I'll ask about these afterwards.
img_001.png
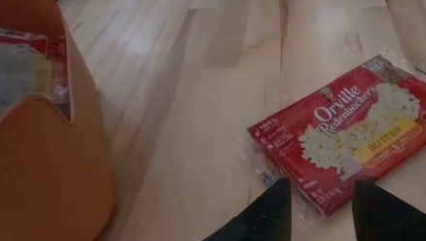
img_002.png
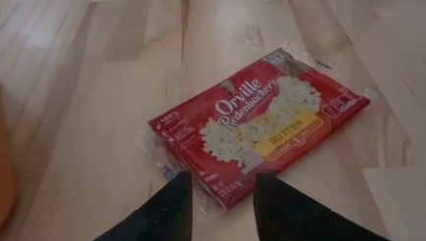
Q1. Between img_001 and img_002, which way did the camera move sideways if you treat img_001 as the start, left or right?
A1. right

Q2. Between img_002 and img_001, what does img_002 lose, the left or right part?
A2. left

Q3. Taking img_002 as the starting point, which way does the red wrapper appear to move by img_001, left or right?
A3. right

